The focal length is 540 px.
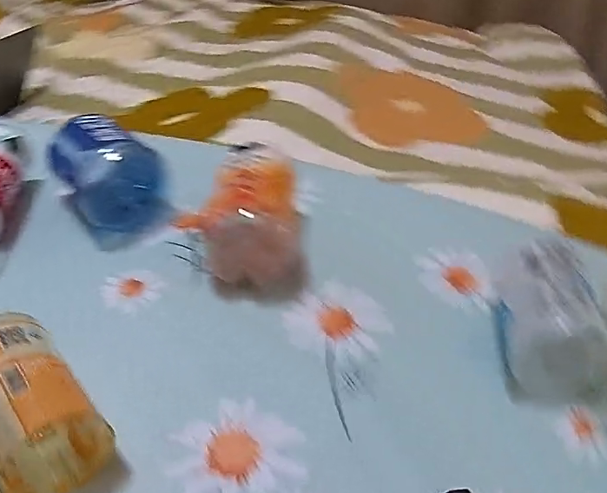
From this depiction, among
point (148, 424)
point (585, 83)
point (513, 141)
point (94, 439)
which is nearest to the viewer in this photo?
point (94, 439)

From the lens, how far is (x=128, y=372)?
0.900ft

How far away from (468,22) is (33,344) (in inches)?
61.85

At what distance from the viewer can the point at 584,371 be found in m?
0.269

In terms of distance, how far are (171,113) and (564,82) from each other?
2.765 ft

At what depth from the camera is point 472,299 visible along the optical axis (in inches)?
13.21

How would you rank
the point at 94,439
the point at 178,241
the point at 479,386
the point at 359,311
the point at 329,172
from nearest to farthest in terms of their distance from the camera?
the point at 94,439
the point at 479,386
the point at 359,311
the point at 178,241
the point at 329,172

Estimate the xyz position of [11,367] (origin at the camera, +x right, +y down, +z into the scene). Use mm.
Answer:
(-126, 50, 203)

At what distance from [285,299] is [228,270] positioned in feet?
0.128

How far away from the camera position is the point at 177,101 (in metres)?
0.916

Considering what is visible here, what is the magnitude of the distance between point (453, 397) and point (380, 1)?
1.435 meters

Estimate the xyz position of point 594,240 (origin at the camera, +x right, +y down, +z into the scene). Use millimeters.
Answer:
(310, -19, 508)

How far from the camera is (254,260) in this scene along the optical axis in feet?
1.009

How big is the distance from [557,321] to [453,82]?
878mm

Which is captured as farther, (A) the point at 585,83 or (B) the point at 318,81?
(A) the point at 585,83

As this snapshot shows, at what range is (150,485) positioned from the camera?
0.226 meters

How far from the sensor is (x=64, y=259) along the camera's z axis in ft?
1.118

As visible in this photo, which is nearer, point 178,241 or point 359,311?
point 359,311

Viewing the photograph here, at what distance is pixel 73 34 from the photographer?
1127 millimetres

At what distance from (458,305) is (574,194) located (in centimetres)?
40.9

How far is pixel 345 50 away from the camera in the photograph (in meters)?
1.028

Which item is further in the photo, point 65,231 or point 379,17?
point 379,17

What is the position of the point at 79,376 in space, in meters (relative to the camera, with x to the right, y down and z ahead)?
(-0.123, 0.070, 0.269)
